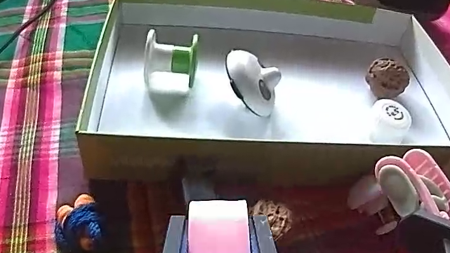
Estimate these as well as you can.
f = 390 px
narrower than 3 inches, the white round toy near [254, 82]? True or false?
true
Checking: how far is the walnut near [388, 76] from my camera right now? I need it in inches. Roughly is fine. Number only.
10
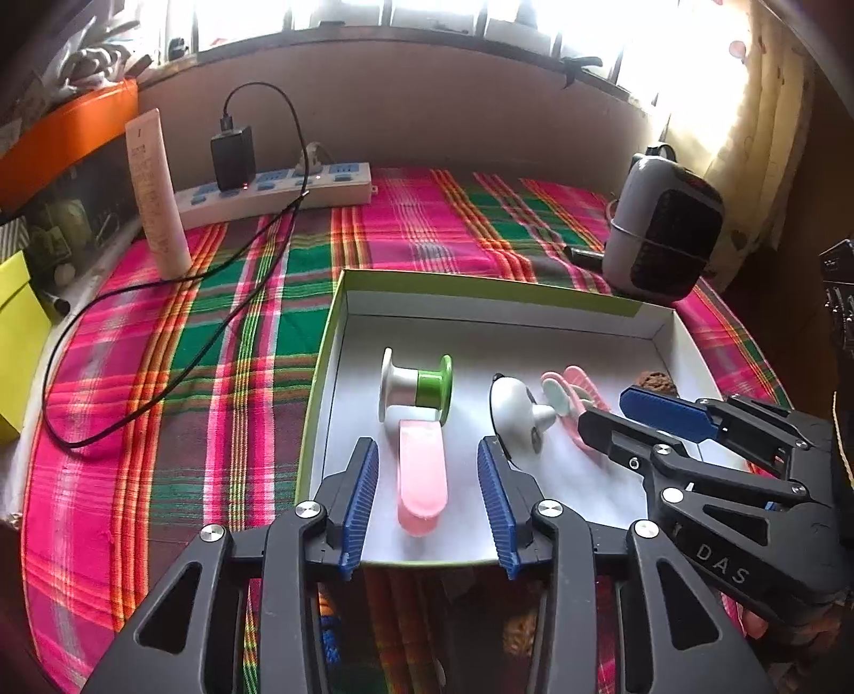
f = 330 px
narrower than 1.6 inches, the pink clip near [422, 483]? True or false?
true
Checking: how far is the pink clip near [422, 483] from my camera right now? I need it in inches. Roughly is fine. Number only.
5
